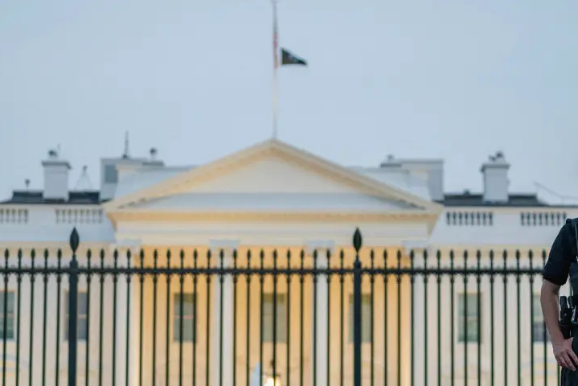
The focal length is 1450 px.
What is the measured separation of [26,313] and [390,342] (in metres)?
10.8

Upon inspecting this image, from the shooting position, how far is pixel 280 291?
39.3 m

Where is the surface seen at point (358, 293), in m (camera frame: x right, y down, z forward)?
(0.55, 0.79, 11.45)

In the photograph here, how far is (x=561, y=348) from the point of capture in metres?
6.73

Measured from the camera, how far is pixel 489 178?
52.3m

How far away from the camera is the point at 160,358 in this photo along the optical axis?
4071 cm

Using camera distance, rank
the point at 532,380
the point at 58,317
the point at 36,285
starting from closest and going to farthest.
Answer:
the point at 58,317, the point at 532,380, the point at 36,285

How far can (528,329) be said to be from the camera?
134 ft

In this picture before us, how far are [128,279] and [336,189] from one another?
101 feet

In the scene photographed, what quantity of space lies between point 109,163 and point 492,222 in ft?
49.2

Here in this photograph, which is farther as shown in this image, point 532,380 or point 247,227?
point 247,227

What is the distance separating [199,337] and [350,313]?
5.55 meters

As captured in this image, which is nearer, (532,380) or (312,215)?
(532,380)

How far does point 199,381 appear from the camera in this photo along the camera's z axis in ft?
137

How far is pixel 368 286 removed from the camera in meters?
39.8

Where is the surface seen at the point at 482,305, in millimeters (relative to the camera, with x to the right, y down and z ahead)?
(5475, 3171, 41116)

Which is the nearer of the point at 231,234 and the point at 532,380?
the point at 532,380

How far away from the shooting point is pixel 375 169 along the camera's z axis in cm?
4632

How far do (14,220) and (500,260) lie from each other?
50.1 feet

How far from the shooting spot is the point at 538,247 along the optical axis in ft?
142

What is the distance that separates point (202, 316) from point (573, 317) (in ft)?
129

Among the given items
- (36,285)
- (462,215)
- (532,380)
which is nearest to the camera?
(532,380)

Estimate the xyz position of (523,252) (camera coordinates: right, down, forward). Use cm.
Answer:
(668, 168, 4148)
